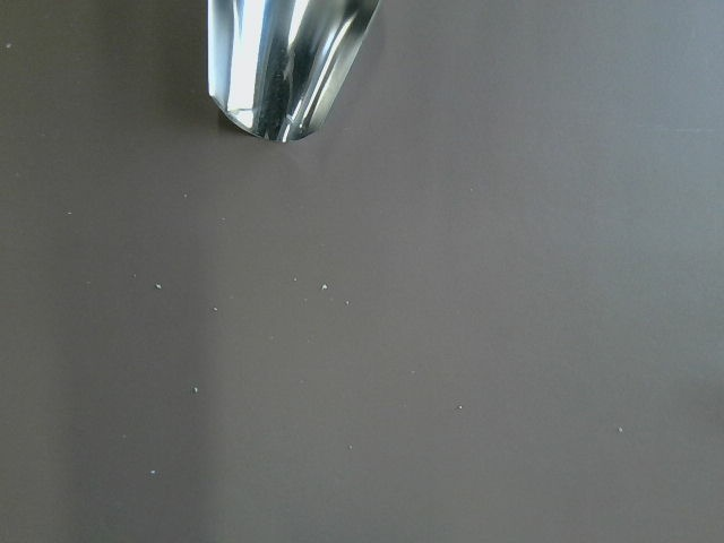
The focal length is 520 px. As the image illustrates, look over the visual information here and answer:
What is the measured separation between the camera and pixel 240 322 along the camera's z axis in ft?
1.090

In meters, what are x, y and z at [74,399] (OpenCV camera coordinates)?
(-0.181, 0.081, 0.326)

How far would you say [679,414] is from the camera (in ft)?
1.201

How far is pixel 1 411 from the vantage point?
32.2cm

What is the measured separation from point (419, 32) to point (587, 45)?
112 mm

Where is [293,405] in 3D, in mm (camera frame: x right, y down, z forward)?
(-45, 88, 339)

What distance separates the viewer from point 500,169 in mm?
341

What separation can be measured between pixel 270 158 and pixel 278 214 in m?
0.035

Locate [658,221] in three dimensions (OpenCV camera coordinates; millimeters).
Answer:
(200, -33, 354)

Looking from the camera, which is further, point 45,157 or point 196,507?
point 196,507

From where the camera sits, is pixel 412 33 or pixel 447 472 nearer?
pixel 412 33

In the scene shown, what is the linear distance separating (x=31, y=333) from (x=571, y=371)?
1.145ft

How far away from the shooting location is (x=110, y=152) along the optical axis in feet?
1.043

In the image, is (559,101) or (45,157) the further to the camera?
(559,101)

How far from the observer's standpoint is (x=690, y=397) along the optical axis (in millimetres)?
366

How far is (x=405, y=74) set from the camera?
1.086 ft

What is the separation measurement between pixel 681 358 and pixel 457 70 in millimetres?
250

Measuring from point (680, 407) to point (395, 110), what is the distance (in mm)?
285

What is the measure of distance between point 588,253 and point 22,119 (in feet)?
1.202

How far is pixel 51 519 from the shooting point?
0.329 metres

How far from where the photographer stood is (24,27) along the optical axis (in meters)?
0.308
